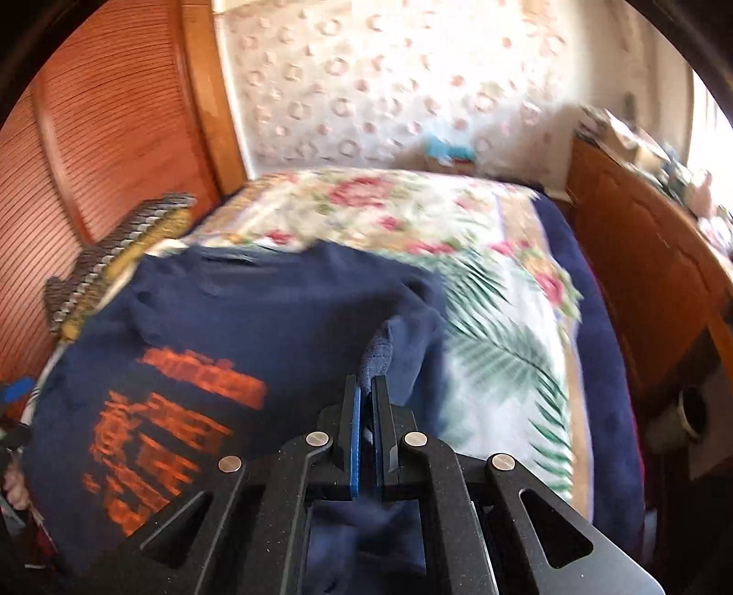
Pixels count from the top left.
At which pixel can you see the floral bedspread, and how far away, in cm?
(481, 274), 25.0 cm
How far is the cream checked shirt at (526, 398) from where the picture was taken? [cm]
Not in the image.
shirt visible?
Yes.
